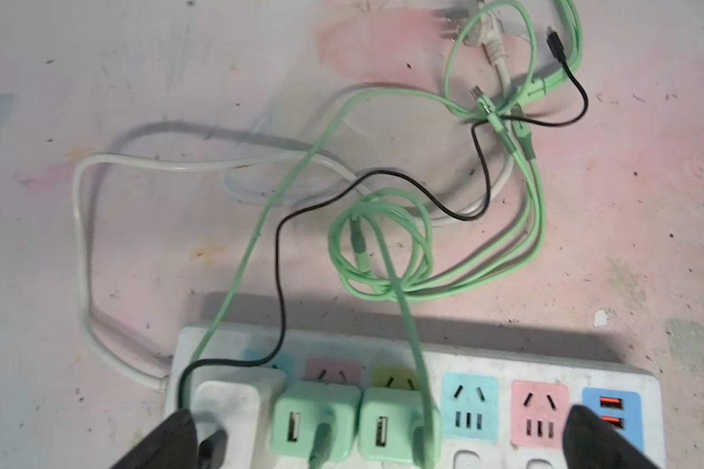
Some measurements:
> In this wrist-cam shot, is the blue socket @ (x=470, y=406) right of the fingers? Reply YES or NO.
YES
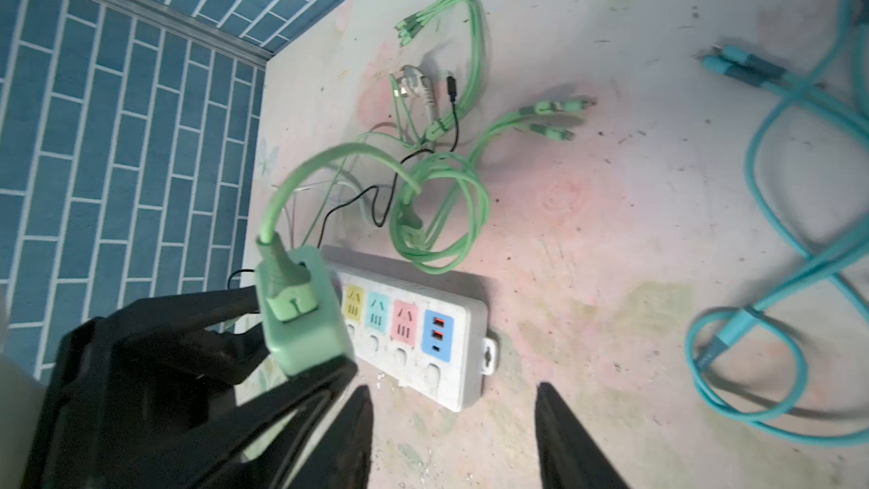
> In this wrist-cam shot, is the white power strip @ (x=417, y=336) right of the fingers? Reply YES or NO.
NO
